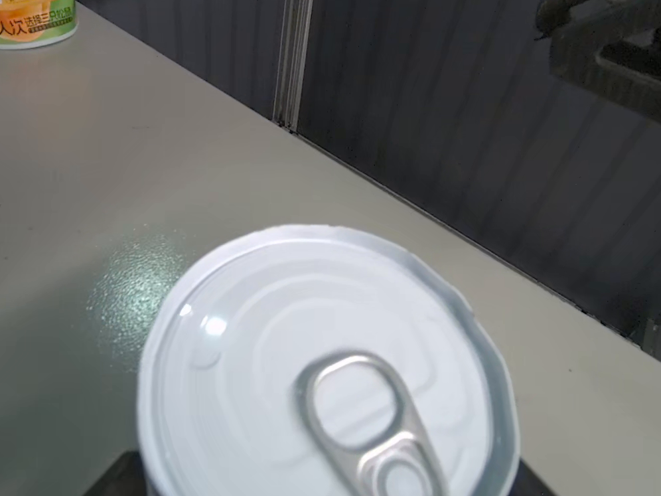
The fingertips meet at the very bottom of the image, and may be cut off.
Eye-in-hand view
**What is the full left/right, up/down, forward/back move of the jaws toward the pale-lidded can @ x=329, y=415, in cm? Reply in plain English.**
Should be 0.4 cm right, 1.9 cm up and 0.1 cm back.

